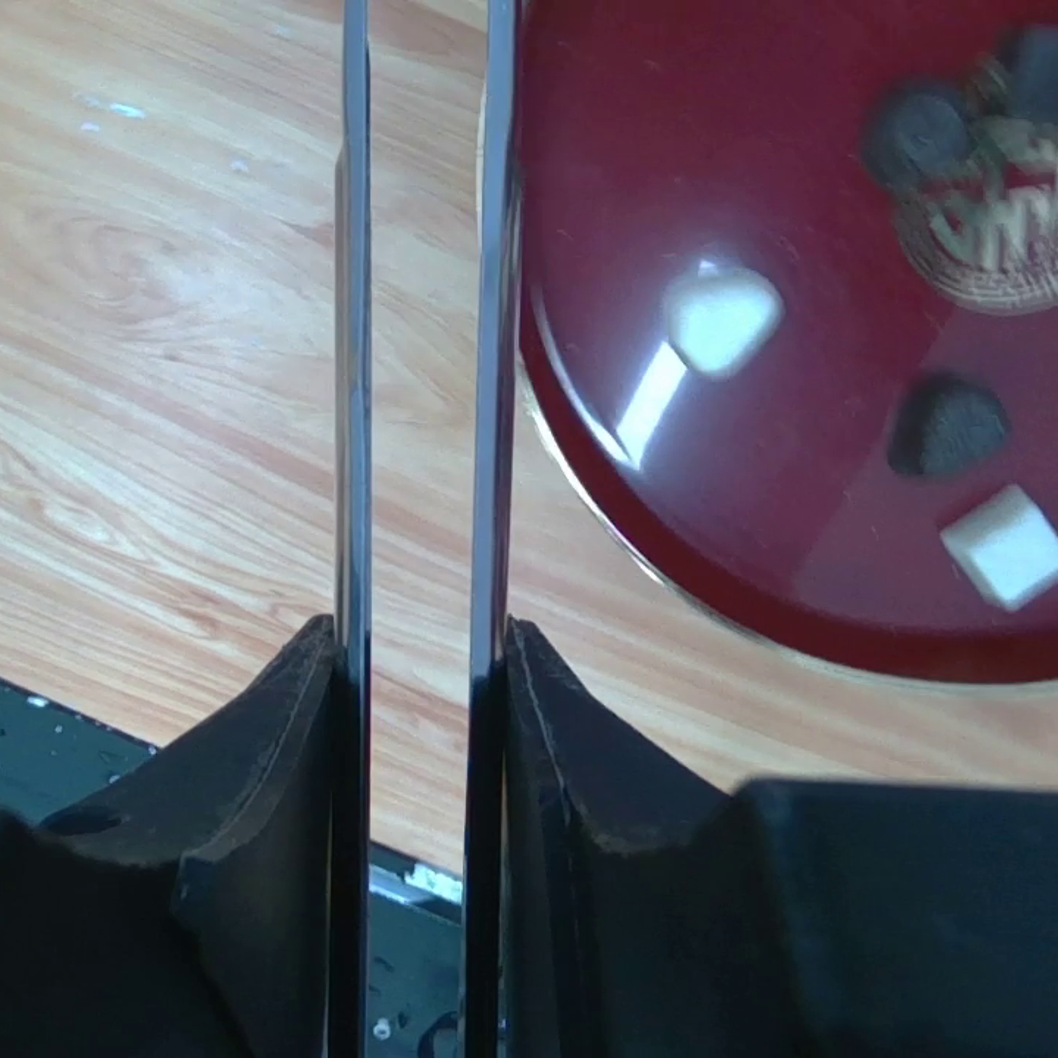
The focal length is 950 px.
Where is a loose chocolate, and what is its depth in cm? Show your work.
Position in the image: (948, 422)
Edge pixels: (900, 414), (996, 450)
Span in pixels = √((996 - 900)² + (450 - 414)²) = 103 px
Real span ≈ 3.0 cm
Distance from the camera = focal length × real span / span in pixels = 950 × 3.0 / 103 = 27.7 cm
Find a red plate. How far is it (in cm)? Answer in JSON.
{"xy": [811, 551], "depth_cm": 31.0}
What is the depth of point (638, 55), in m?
0.27
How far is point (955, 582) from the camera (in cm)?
30.8
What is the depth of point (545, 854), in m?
0.07
